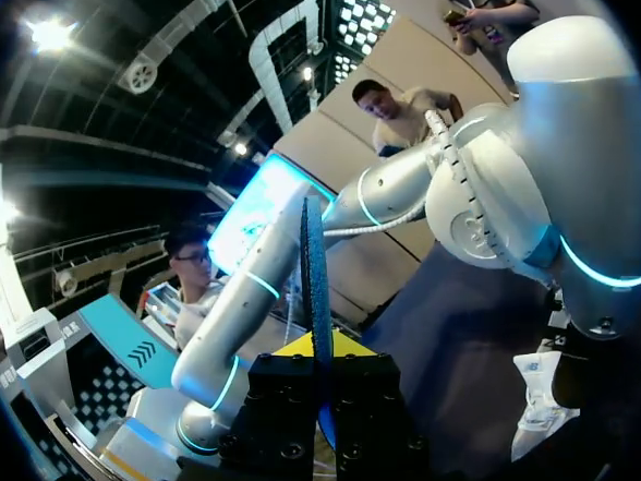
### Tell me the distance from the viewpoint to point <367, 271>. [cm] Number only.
212.6

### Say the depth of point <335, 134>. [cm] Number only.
203.5

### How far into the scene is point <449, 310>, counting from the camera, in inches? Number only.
23.9

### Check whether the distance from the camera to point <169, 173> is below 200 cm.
no

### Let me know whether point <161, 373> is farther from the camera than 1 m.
yes

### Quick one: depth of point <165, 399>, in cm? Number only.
37.3

